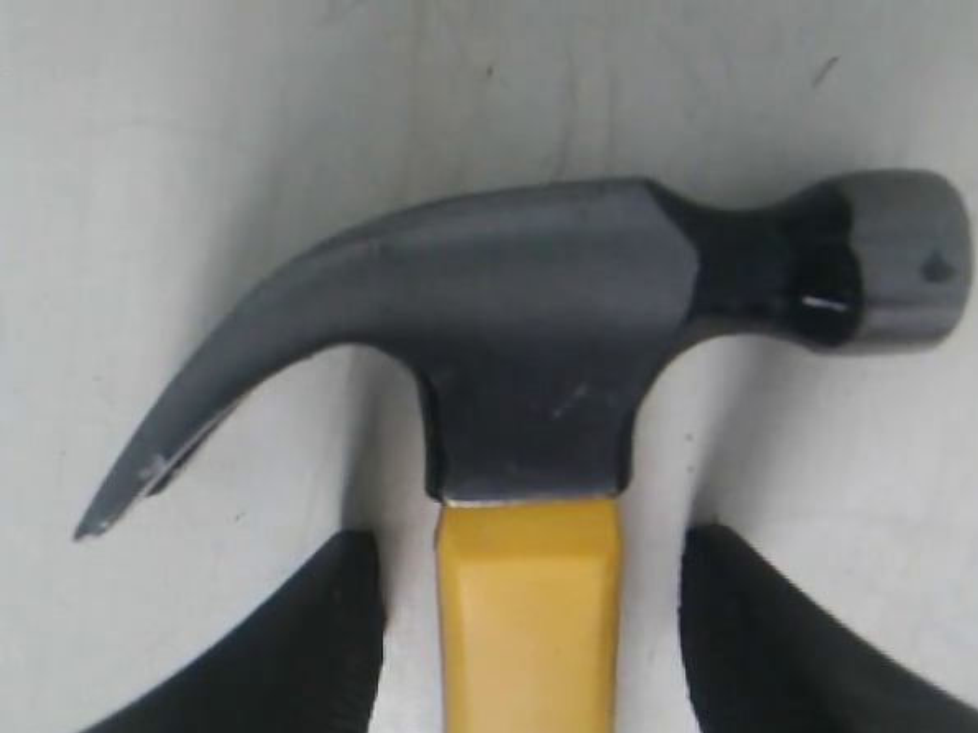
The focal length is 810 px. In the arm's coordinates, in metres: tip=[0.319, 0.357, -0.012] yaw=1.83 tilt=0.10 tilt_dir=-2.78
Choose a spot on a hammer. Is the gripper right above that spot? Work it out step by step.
Hammer: pixel (535, 308)
Where the gripper would land: (534, 592)
Error right in the picture: about -0.001 m
Error up in the picture: about 0.047 m
Picture right, in the arm's axes = (cos(yaw), sin(yaw)) = (cos(1.83), sin(1.83)) = (-0.256, 0.967)
Picture up, in the arm's axes = (-sin(yaw), cos(yaw)) = (-0.967, -0.256)
Move = error right * picture right + error up * picture up = -0.001 * (-0.256, 0.967) + 0.047 * (-0.967, -0.256) = (-0.045, -0.013) m
New position = tip + move = (0.319, 0.357) + (-0.045, -0.013) = (0.274, 0.344) m
Length of the move = sqrt((-0.045)^2 + (-0.013)^2) = 0.047 m
Lined up (within 0.02 m)? 0.047 >= 0.02, so no
